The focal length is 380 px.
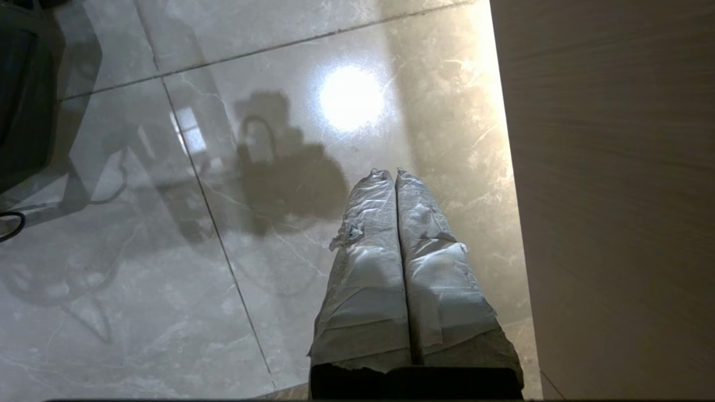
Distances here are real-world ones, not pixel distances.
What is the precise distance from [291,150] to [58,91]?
33.3cm

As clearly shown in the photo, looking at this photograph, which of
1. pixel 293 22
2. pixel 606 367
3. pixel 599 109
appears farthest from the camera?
pixel 293 22

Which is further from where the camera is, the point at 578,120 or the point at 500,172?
the point at 500,172

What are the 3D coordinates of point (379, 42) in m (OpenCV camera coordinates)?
(0.032, -0.238, 0.573)

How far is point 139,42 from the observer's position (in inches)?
21.04

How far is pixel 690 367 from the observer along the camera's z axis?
9.63 inches

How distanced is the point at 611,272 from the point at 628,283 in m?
0.018

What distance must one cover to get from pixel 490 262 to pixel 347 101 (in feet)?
1.244

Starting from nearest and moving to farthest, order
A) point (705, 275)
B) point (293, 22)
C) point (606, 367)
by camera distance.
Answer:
point (705, 275) < point (606, 367) < point (293, 22)

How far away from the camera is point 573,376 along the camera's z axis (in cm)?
40.7

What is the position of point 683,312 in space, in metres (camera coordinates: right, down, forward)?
(0.209, 0.071, 0.238)

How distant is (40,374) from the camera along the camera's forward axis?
2.077 ft

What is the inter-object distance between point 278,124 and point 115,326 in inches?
17.25

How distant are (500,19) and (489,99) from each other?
0.846 feet

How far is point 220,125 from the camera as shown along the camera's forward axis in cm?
57.4

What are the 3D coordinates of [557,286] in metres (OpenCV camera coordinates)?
(0.208, 0.089, 0.392)

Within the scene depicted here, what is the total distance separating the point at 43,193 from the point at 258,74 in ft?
1.212

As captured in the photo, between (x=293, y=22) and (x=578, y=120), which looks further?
(x=293, y=22)

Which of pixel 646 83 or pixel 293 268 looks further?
pixel 293 268

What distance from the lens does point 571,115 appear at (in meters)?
0.300

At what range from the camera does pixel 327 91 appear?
1.902 ft

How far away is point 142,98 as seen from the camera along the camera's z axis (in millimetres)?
551

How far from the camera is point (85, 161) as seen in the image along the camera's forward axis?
0.564 m
